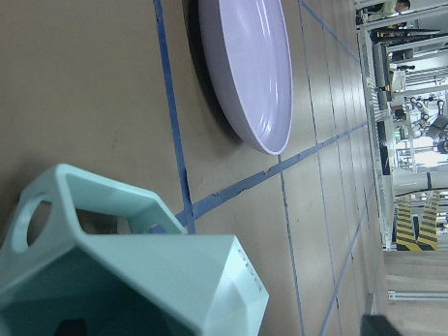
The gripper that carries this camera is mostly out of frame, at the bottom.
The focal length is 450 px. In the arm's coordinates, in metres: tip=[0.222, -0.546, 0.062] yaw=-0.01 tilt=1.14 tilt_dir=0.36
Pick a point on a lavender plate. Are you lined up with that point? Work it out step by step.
Lavender plate: at (240, 11)
Spot straight below the gripper: (221, 326)
Gap right in the image ≈ 0.200 m
Gap up in the image ≈ 0.250 m
Image right, in the arm's axes = (cos(yaw), sin(yaw)) = (cos(-0.01), sin(-0.01)) = (1.000, -0.010)
Image up, in the arm's axes = (-sin(yaw), cos(yaw)) = (0.010, 1.000)
Move = gap right * image right + gap up * image up = 0.200 * (1.000, -0.010) + 0.250 * (0.010, 1.000) = (0.203, 0.248) m
New position = tip + move = (0.222, -0.546) + (0.203, 0.248) = (0.425, -0.298) m
Distance to move = sqrt(0.203^2 + 0.248^2) = 0.320 m
Lined up (within 0.02 m)? 0.320 >= 0.02, so no
